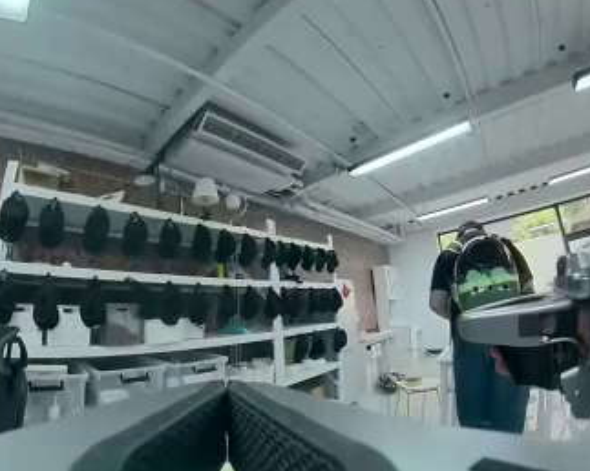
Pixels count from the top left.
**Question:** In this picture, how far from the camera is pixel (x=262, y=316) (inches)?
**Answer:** 87.9

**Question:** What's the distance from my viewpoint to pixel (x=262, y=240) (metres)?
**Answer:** 2.314

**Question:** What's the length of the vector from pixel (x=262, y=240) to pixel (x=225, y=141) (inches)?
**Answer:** 35.1

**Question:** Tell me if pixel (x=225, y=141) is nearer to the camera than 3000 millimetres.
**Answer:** Yes

